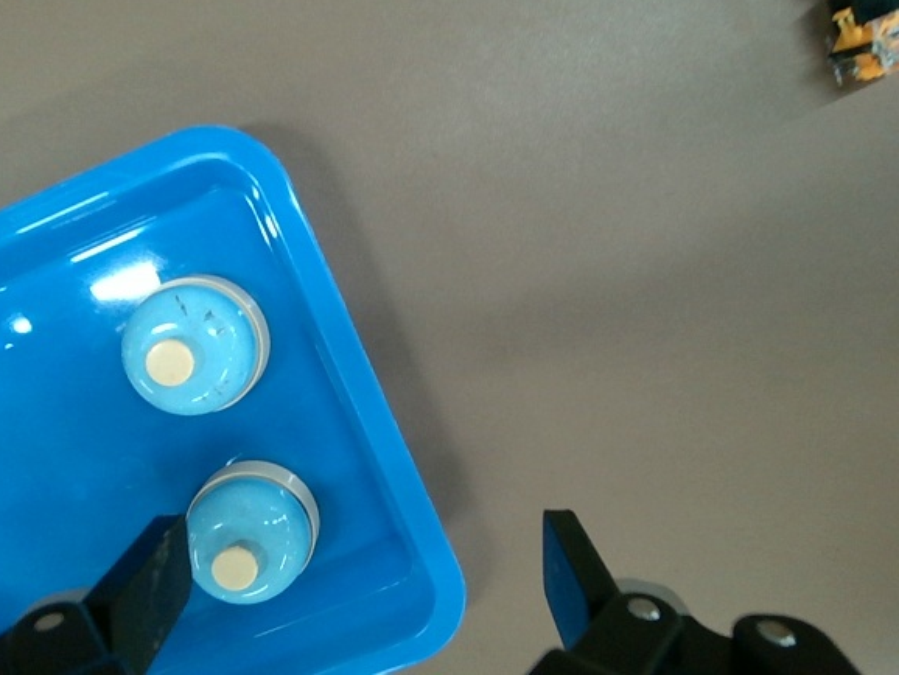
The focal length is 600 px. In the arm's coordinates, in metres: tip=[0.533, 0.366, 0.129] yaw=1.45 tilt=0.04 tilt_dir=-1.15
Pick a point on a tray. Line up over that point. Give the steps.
Tray: at (39, 464)
Where the gripper would land: (386, 407)
Gap right in the image ≈ -0.179 m
Gap up in the image ≈ -0.039 m
Image right, in the arm's axes = (cos(yaw), sin(yaw)) = (cos(1.45), sin(1.45)) = (0.121, 0.993)
Image up, in the arm's axes = (-sin(yaw), cos(yaw)) = (-0.993, 0.121)
Move = gap right · image right + gap up · image up = -0.179 · (0.121, 0.993) + (-0.039) · (-0.993, 0.121) = (0.017, -0.182) m
New position = tip + move = (0.533, 0.366) + (0.017, -0.182) = (0.550, 0.184) m
Length of the move = √(0.017² + (-0.182)²) = 0.183 m
Lined up before moving (within 0.02 m)? 0.183 ≥ 0.02, so no
